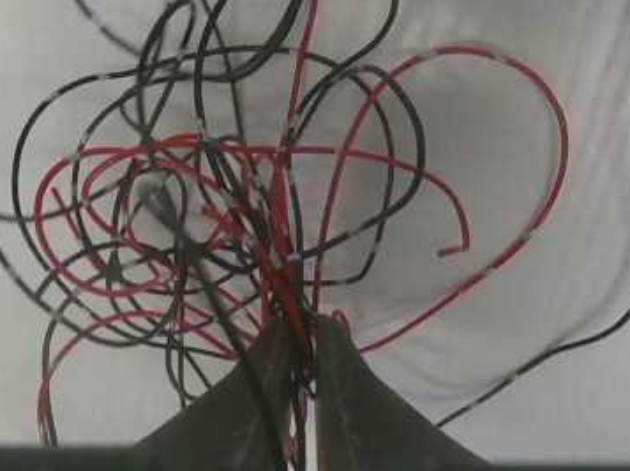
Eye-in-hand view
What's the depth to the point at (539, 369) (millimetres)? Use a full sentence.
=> Along the camera's viewing axis, the point at (539, 369) is 187 millimetres out.
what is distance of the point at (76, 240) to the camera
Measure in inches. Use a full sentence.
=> In this image, the depth of the point at (76, 240) is roughly 8.1 inches.
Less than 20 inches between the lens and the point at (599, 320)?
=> yes
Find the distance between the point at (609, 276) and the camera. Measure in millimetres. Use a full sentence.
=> The point at (609, 276) has a depth from the camera of 176 millimetres.
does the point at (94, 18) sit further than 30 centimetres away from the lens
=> no
